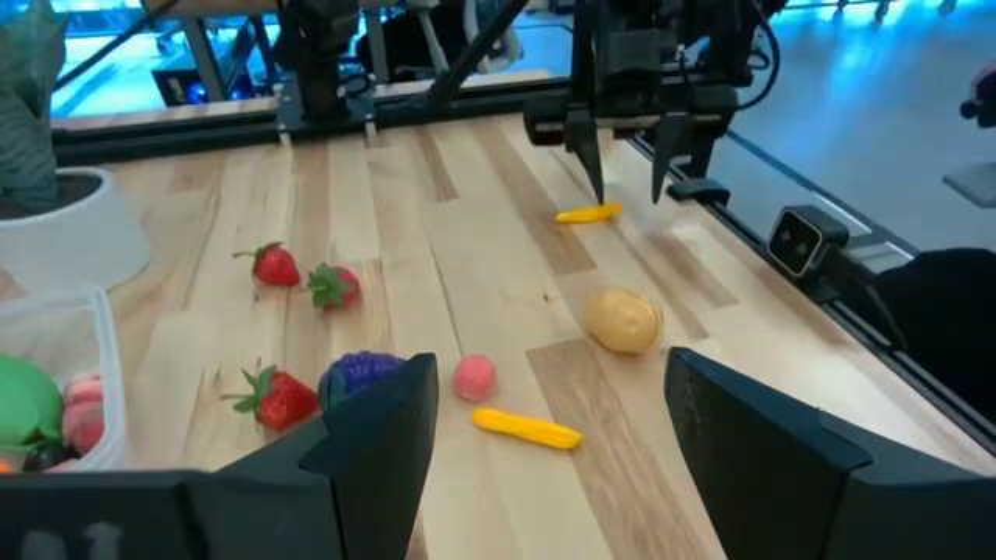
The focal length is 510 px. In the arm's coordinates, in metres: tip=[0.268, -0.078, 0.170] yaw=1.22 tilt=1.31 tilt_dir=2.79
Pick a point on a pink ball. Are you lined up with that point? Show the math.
Pink ball: pixel (475, 367)
Going straight down, the gripper lands: below the picture
Error right in the picture ~ -0.029 m
Error up in the picture ~ 0.152 m
Picture right, in the arm's axes = (cos(yaw), sin(yaw)) = (cos(1.22), sin(1.22)) = (0.344, 0.939)
Picture up, in the arm's axes = (-sin(yaw), cos(yaw)) = (-0.939, 0.344)
Move = error right * picture right + error up * picture up = -0.029 * (0.344, 0.939) + 0.152 * (-0.939, 0.344) = (-0.153, 0.025) m
New position = tip + move = (0.268, -0.078) + (-0.153, 0.025) = (0.115, -0.053) m
Length of the move = sqrt((-0.153)**2 + 0.025**2) = 0.155 m
Lined up (within 0.02 m)? 0.155 >= 0.02, so no
